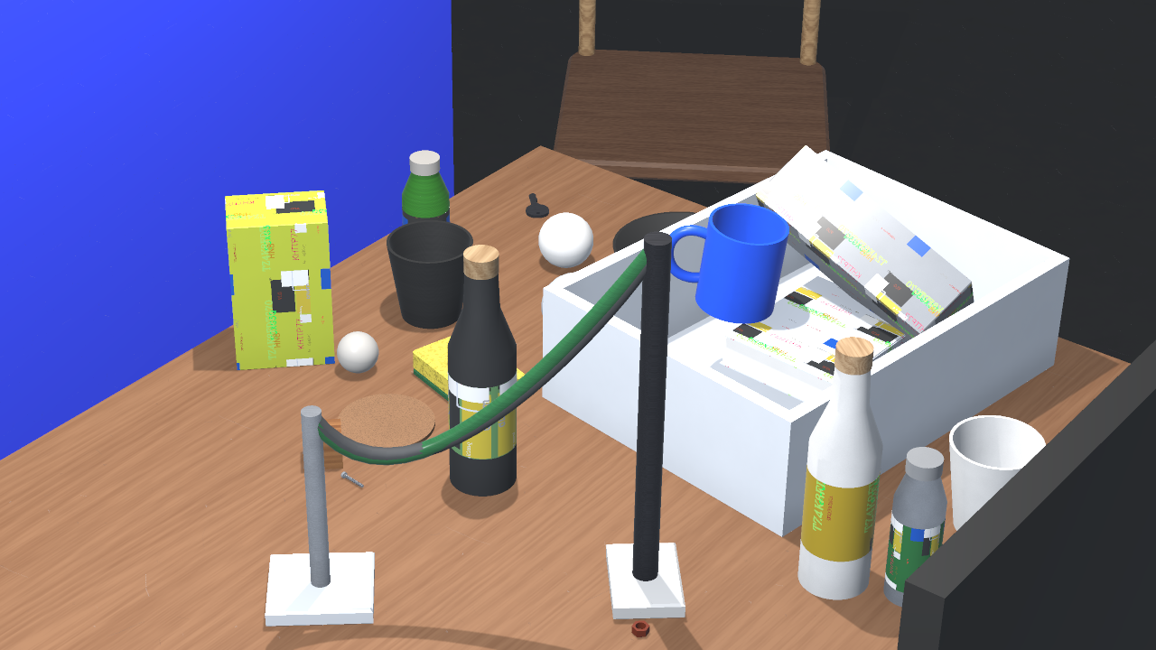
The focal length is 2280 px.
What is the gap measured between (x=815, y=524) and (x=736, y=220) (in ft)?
1.218

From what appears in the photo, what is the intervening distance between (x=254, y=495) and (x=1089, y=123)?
3105 millimetres

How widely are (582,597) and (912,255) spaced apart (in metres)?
0.473

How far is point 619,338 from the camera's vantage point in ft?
6.692

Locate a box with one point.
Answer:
(280, 279)

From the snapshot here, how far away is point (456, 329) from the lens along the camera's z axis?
1.956 meters

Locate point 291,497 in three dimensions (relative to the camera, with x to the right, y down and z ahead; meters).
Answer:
(-0.253, 0.153, 2.015)

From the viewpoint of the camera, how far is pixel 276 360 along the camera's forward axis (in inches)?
86.12

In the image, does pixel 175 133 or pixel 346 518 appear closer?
pixel 346 518

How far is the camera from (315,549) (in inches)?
73.37

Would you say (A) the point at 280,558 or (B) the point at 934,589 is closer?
(B) the point at 934,589

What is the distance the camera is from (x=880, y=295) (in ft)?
6.917

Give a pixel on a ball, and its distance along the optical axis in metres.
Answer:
(358,352), 2.161 metres

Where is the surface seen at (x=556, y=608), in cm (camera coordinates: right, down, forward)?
(-1.8, 23.5, 188.9)

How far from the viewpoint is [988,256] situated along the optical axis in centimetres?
220.9

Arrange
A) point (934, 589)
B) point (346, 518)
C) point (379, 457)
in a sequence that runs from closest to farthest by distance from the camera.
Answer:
point (934, 589) < point (379, 457) < point (346, 518)

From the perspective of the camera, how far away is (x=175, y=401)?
2141 mm

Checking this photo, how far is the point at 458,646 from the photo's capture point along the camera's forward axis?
1.846 meters

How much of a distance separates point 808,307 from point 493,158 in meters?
2.476
